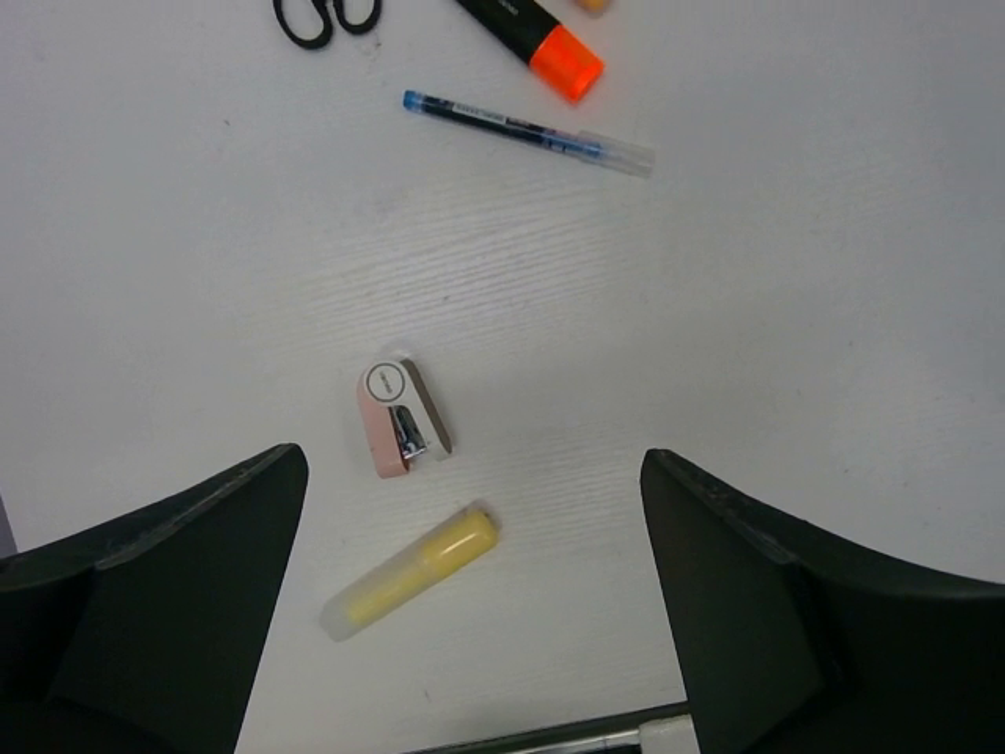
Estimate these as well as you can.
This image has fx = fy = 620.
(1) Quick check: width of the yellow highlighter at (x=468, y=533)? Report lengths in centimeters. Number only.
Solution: 3
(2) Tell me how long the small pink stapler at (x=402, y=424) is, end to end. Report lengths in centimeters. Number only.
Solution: 6
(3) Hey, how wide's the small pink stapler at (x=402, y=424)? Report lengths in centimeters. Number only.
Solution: 4
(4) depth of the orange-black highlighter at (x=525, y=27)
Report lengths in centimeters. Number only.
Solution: 32
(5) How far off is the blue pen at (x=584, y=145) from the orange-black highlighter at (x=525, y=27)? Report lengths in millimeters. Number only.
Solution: 67
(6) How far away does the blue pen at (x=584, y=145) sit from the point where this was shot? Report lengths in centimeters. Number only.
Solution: 33
